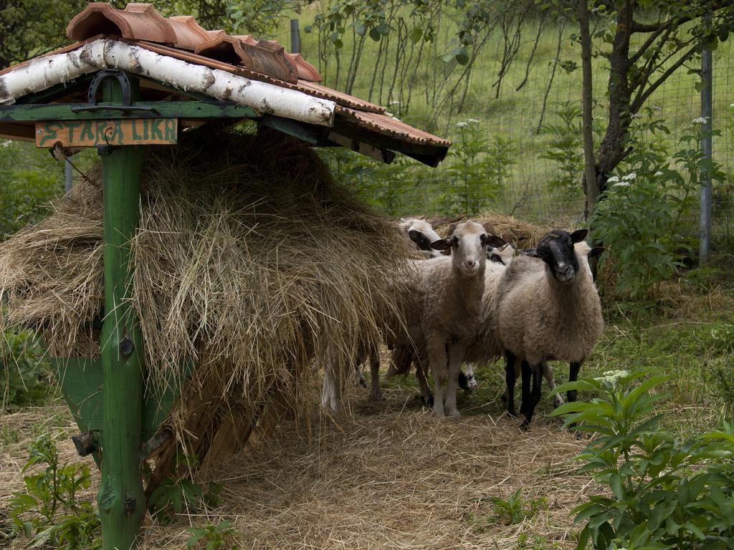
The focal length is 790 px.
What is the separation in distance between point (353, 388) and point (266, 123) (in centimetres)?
269

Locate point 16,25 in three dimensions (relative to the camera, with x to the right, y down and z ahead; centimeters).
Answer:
(-522, -372, 1182)

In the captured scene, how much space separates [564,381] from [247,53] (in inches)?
170

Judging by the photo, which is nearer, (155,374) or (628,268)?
(155,374)

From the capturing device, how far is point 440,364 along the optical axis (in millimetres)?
6562

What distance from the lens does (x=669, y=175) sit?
8.03 m

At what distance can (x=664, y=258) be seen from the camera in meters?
7.89

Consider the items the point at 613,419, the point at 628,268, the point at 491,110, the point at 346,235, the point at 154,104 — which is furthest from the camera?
the point at 491,110

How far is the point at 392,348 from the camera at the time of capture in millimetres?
7020

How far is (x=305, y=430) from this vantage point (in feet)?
19.3

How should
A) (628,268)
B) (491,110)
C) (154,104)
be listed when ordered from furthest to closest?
(491,110) → (628,268) → (154,104)

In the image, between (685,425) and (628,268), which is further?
(628,268)

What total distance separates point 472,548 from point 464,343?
9.18 feet

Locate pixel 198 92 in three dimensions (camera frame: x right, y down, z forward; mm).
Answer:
(-835, -905, 3928)

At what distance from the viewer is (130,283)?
4082 millimetres

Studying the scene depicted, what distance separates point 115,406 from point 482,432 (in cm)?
288

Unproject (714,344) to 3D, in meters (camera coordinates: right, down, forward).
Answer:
(3.17, 0.63, 7.26)

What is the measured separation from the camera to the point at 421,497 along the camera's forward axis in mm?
4754

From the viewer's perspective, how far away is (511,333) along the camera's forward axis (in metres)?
6.26

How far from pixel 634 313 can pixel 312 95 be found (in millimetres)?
5736

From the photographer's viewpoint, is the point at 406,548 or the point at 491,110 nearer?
the point at 406,548

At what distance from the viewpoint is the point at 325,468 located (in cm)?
522

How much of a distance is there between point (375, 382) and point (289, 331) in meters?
2.91
